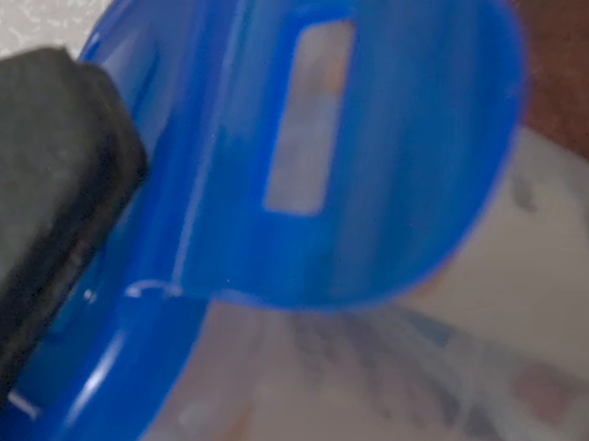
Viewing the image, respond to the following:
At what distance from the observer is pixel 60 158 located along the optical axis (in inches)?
2.38

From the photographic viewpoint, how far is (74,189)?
0.060 meters

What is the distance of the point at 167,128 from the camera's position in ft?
0.239

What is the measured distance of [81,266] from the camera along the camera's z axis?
0.228 ft

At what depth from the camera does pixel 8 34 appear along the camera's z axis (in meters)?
0.402

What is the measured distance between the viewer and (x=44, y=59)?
6.1cm

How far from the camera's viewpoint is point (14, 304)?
0.203 ft
